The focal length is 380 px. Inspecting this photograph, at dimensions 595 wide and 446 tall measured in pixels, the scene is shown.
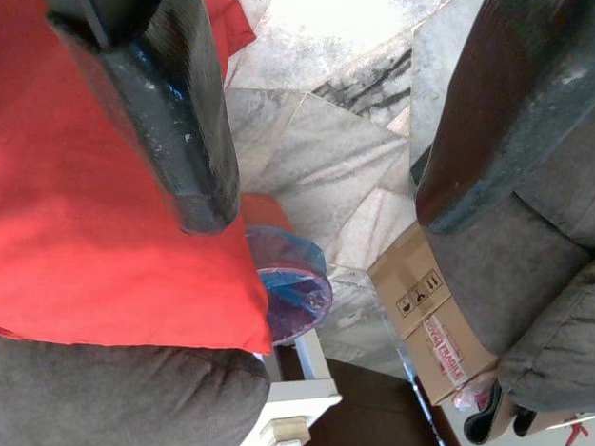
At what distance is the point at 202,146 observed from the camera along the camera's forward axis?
2.54 inches

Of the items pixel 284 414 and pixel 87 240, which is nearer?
pixel 87 240

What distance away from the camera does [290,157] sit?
83.2 cm

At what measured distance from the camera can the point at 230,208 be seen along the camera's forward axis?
0.299 ft

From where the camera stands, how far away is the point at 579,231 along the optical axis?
570 mm

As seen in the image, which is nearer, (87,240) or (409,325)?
(87,240)

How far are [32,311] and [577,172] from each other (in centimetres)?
69.4

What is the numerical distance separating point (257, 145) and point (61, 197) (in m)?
0.576

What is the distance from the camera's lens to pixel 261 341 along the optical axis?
1.069ft

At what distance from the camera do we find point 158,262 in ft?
0.870

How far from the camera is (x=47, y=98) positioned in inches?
10.64

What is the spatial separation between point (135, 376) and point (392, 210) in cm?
85.0

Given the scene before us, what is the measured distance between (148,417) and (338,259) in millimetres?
864

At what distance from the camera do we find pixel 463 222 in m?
0.088

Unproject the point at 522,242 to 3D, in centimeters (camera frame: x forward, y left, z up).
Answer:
(64.5, -39.0, -3.3)

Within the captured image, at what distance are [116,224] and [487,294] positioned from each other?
642mm

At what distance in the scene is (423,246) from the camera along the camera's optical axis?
3.392 ft

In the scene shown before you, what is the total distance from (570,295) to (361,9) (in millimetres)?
569

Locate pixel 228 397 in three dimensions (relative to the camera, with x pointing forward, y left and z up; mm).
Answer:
(325, 60, -153)

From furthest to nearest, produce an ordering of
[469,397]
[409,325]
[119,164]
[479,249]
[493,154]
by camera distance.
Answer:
[409,325], [469,397], [479,249], [119,164], [493,154]

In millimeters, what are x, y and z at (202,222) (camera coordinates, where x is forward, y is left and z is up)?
(88, 22, 0)

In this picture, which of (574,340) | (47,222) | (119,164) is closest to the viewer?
(47,222)
